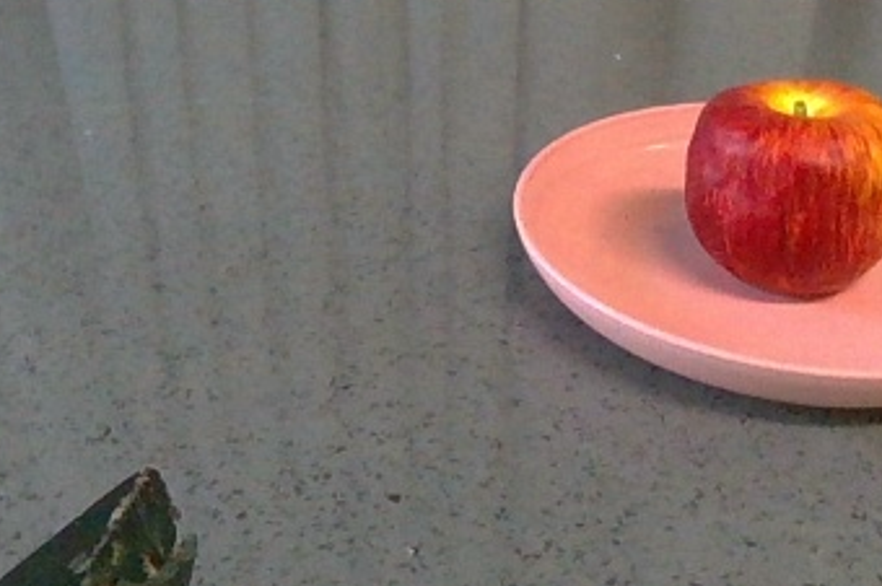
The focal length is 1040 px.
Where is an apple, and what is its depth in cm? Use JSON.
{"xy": [795, 185], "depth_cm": 31.2}
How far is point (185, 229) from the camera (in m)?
0.401
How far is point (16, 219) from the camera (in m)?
0.406
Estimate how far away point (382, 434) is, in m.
0.292
